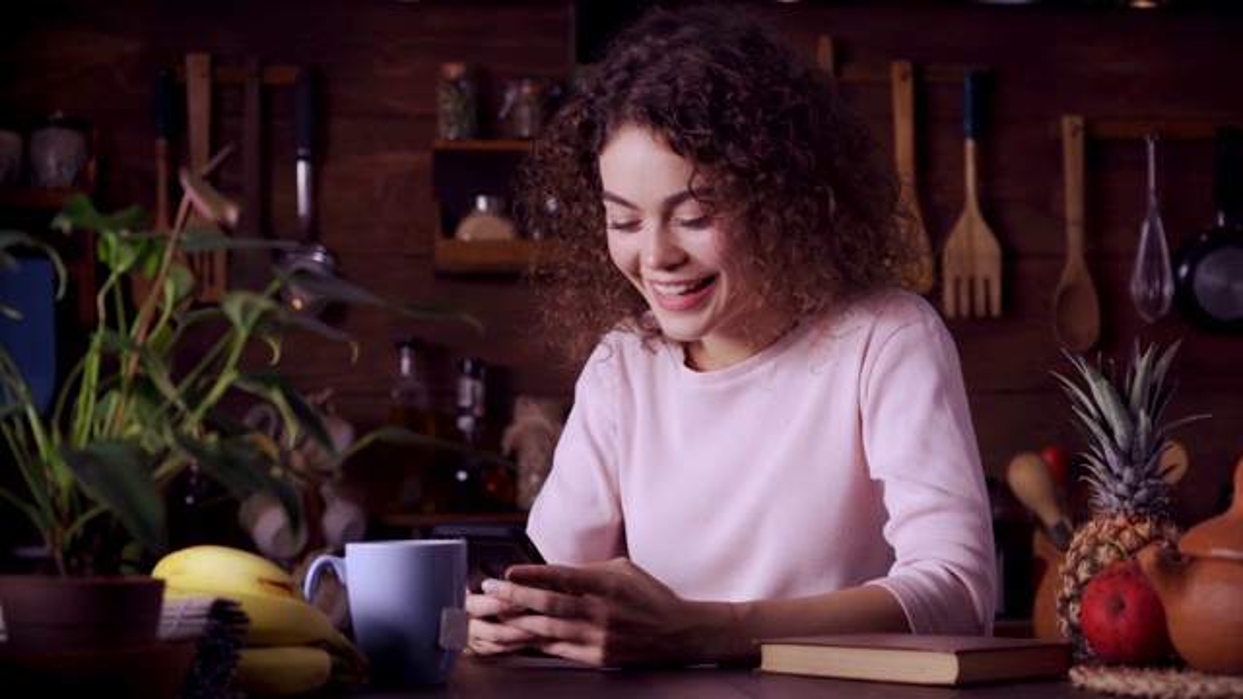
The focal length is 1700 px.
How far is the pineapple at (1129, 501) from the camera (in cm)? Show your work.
Opposite edges: (1079, 355), (1085, 661)
Real size ≈ 30.2 cm
Apparent size = √((1085 − 1079)² + (661 − 355)²) = 306 px
Distance from the camera = focal length × real size / apparent size = 1700 × 30.2 / 306 = 167.8 cm
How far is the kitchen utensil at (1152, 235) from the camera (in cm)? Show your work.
Opposite edges: (1152, 131), (1150, 323)
Real size ≈ 37.9 cm
Apparent size = √((1152 − 1150)² + (323 − 131)²) = 192 px
Distance from the camera = focal length × real size / apparent size = 1700 × 37.9 / 192 = 335.6 cm
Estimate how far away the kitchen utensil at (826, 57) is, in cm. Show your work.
Opposite edges: (826, 34), (827, 73)
Real size ≈ 7.7 cm
Apparent size = √((827 − 826)² + (73 − 34)²) = 39 px
Distance from the camera = focal length × real size / apparent size = 1700 × 7.7 / 39 = 335.6 cm
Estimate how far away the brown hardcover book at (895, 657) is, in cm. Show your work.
Opposite edges: (760, 659), (1071, 659)
Real size ≈ 22.3 cm
Apparent size = 1071 − 760 = 311 px
Distance from the camera = focal length × real size / apparent size = 1700 × 22.3 / 311 = 121.9 cm
